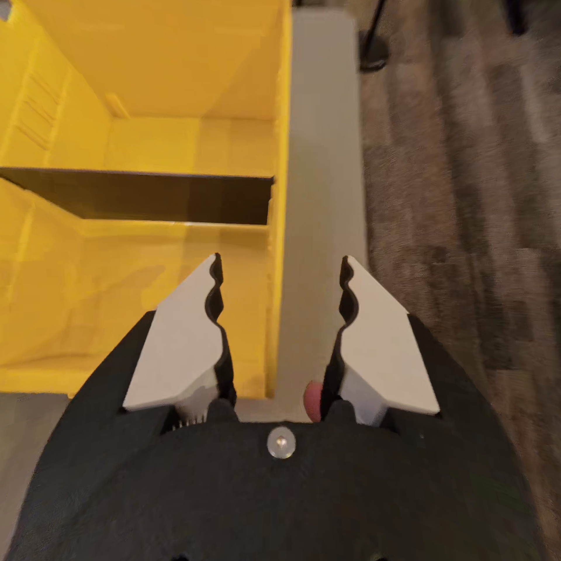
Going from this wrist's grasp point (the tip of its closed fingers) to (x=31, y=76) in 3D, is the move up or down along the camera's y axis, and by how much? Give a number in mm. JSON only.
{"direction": "up", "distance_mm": 146}

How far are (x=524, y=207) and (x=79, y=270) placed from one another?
1.551 metres

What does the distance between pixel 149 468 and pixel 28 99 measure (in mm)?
285

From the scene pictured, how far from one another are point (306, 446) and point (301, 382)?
6.78 inches

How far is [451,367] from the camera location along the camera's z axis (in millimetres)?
70

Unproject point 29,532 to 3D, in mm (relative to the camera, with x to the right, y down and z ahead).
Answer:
(-44, 44, 41)

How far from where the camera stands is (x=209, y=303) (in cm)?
9.4

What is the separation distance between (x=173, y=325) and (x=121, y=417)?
0.031 metres

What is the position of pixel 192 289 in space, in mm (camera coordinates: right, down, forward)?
(-38, 4, 102)

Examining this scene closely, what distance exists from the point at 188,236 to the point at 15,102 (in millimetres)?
151

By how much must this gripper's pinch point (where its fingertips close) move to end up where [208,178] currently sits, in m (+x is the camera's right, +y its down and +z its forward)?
(-0.051, -0.056, 0.012)

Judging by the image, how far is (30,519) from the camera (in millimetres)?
42

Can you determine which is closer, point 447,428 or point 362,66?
point 447,428

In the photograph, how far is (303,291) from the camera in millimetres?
229

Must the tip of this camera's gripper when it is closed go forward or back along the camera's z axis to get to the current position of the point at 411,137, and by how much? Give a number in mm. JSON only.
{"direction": "forward", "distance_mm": 968}

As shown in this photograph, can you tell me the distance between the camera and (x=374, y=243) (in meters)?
1.009

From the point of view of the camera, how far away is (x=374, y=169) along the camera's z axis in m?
1.085

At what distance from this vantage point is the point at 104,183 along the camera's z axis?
17.5cm

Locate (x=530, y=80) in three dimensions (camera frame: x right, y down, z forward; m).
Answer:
(1.266, -1.012, 1.193)

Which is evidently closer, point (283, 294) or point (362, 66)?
point (283, 294)

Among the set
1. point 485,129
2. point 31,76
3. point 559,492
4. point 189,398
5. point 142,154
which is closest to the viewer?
point 189,398

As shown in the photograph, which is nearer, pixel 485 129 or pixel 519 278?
pixel 519 278

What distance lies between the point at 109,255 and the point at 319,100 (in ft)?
0.942

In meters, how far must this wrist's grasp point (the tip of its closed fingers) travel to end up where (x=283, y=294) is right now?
0.081

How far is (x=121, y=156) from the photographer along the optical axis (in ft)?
0.839

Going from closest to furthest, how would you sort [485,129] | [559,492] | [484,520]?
[484,520]
[559,492]
[485,129]

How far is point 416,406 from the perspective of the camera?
0.060 m
